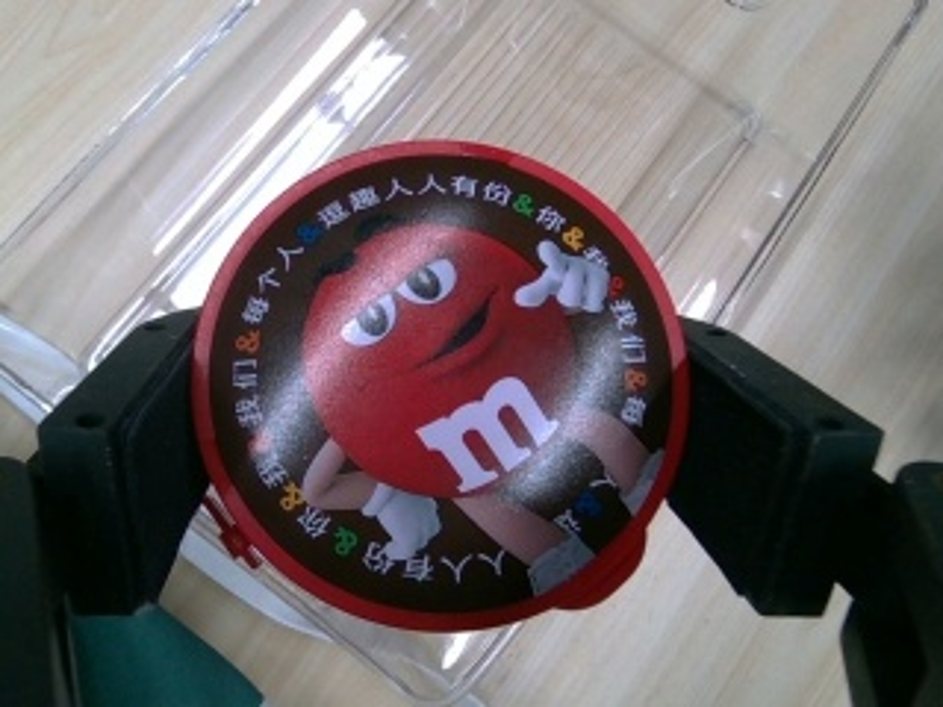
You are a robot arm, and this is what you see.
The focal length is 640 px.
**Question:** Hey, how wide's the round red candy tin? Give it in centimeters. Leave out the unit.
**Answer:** 6.5

